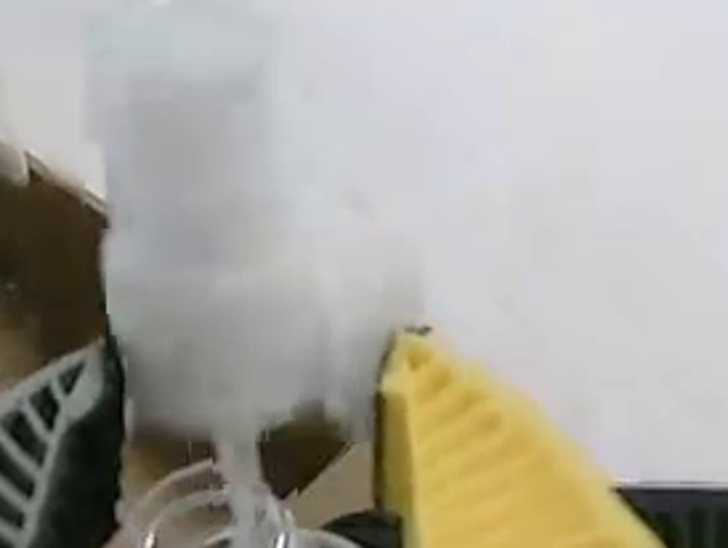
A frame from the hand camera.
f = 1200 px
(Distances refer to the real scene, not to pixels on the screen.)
Q1. Find the distance between the spot at pixel (120, 392) and the spot at pixel (670, 227).
A1. ~12.3 inches

Q2. Find the distance between the spot at pixel (144, 371) and the spot at pixel (407, 405).
A2. ~1.2 inches

Q3. Find the distance between the spot at pixel (160, 392) and the spot at pixel (458, 461).
A3. ~1.4 inches

Q4. How much distance separates the camera from the spot at pixel (144, 371)?
A4. ~5.0 inches

Q5. Camera distance of the spot at pixel (407, 405)?
A5. ~4.6 inches

Q6. From this vantage point, how far off is the spot at pixel (601, 315)?
A6. ~15.0 inches

Q7. Depth of the spot at pixel (160, 392) from the viewer?
A7. ~5.0 inches

